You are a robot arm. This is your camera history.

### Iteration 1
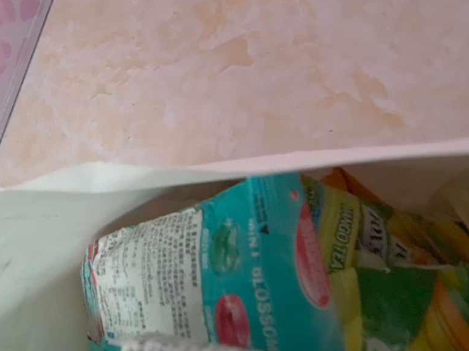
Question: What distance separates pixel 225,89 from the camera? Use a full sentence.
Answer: Relative to the camera, pixel 225,89 sits at a depth of 36.2 cm.

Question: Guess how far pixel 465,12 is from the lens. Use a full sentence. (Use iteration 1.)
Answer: The distance between the lens and pixel 465,12 is 31.0 cm.


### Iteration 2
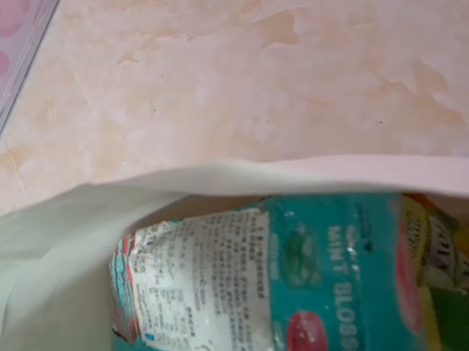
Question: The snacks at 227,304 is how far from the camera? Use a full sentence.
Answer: The depth of the snacks at 227,304 is 13.1 cm.

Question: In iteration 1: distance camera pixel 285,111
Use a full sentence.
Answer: From the lens, pixel 285,111 is about 34.1 cm away.

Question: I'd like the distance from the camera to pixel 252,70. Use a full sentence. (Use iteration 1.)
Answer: Relative to the camera, pixel 252,70 sits at a depth of 35.7 cm.

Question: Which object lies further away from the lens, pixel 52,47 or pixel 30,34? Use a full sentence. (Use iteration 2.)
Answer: Comparing how far pixel 52,47 and pixel 30,34 are from the camera, the farther is pixel 30,34.

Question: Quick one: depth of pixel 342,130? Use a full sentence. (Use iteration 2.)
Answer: Pixel 342,130 lies at roughly 31.9 cm from the camera.

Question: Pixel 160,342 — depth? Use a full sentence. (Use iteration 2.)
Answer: The range from the camera to pixel 160,342 is 14.7 cm.

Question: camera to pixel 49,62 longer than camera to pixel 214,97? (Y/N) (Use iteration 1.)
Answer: Y

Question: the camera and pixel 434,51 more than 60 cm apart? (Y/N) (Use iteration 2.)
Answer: N

